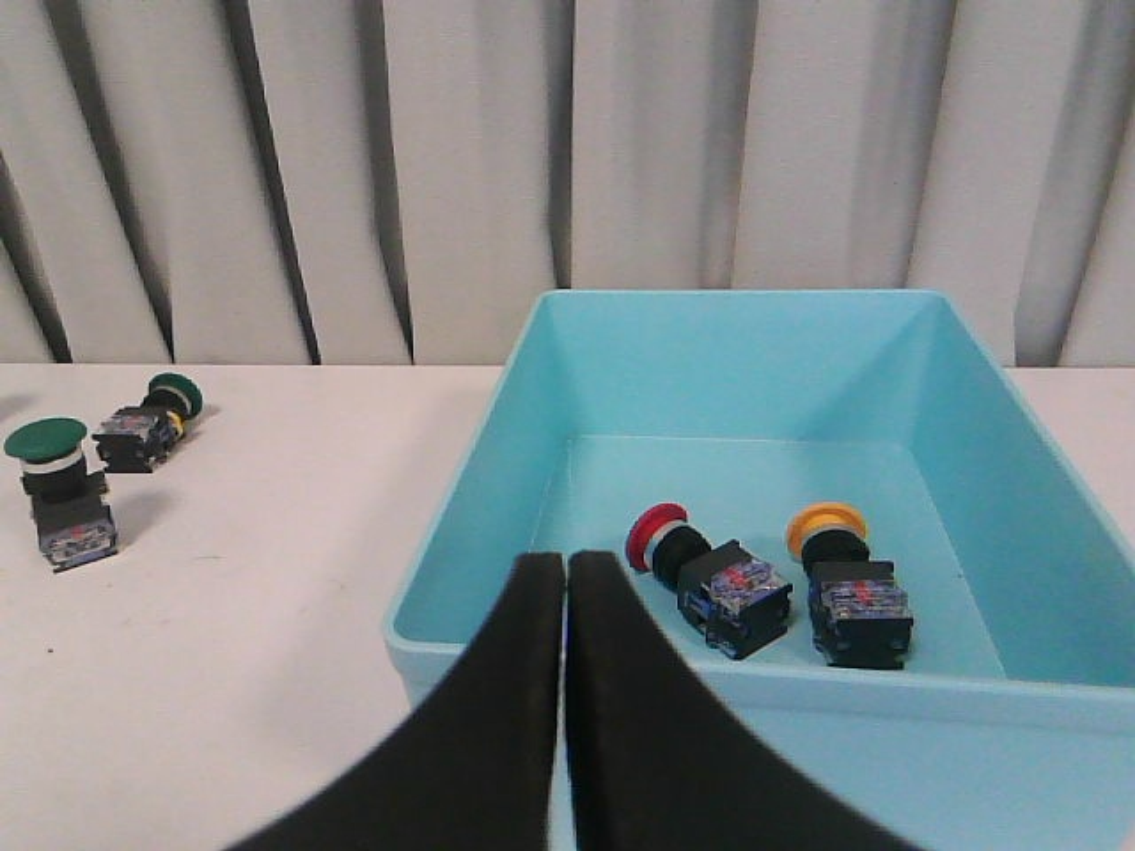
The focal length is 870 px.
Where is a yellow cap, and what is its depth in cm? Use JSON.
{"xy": [821, 515], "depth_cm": 43.0}
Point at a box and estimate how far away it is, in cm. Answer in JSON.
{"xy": [735, 406], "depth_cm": 55.5}
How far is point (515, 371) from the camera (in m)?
0.463
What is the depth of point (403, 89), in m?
0.583
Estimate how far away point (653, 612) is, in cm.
42.4
